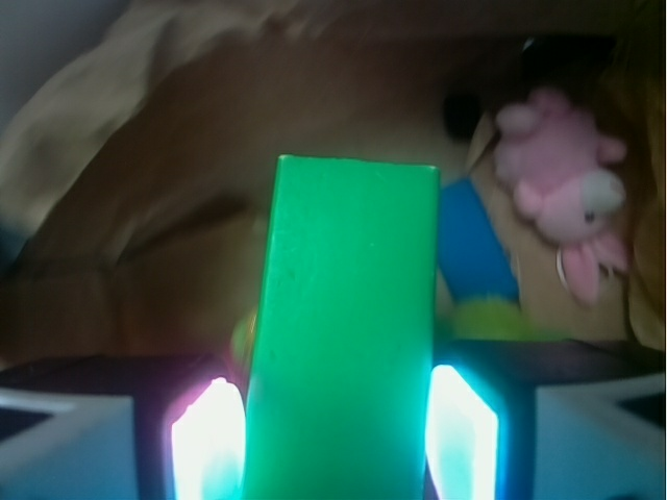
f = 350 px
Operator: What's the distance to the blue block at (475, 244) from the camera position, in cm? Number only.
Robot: 16.1
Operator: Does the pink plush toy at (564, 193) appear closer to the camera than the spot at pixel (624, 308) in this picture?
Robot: yes
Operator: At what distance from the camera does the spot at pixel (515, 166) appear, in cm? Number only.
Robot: 14.9
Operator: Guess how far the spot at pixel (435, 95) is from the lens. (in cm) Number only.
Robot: 16.9
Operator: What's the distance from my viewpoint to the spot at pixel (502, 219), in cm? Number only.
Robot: 17.5
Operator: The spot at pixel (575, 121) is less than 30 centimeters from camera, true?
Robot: yes
